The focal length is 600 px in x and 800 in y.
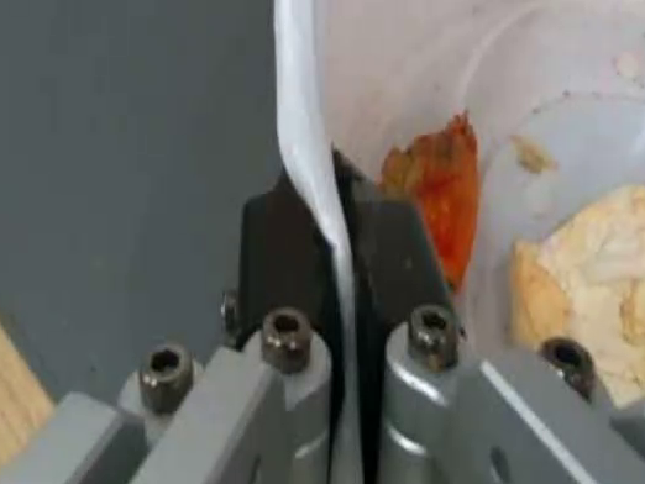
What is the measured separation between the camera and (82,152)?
7.87 inches

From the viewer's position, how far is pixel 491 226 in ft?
0.630

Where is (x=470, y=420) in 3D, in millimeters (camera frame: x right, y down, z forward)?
(20, 18, 86)

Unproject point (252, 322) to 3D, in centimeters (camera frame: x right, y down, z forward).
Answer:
(-1.1, 0.9, 9.6)

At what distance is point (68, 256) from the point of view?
19.0 centimetres

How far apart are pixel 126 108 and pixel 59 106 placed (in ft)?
0.079

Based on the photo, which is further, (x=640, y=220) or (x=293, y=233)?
(x=640, y=220)

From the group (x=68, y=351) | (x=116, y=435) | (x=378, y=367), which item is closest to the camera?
(x=116, y=435)

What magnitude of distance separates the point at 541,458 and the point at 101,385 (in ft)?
0.463

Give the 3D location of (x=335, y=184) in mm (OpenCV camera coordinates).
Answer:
(2, -9, 124)

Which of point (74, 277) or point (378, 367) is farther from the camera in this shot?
point (74, 277)

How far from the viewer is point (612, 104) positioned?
204 millimetres

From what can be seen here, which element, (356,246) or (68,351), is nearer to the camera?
(356,246)

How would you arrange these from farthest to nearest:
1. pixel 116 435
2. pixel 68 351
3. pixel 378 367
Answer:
pixel 68 351 > pixel 378 367 > pixel 116 435

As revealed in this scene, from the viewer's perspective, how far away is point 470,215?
18.4 cm

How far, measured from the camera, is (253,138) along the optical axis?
20.5cm

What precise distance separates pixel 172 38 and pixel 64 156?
0.164ft

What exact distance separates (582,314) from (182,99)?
13.7 centimetres

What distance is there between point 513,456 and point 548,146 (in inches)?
5.41

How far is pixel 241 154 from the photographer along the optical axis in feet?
0.665

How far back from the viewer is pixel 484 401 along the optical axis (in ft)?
0.270

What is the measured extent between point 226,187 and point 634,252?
0.125 metres

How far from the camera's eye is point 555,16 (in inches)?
8.10
